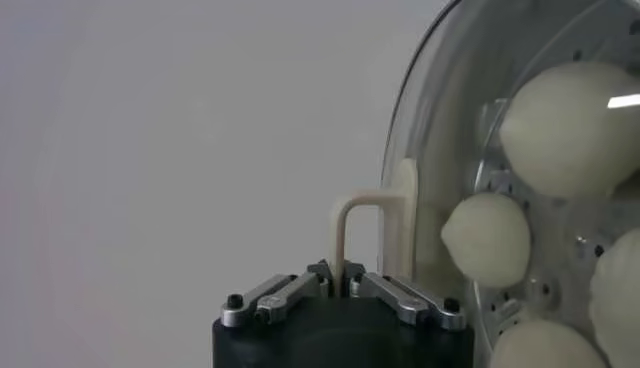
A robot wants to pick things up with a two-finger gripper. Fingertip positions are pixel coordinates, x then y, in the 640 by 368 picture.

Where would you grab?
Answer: [[495, 296], [496, 185]]

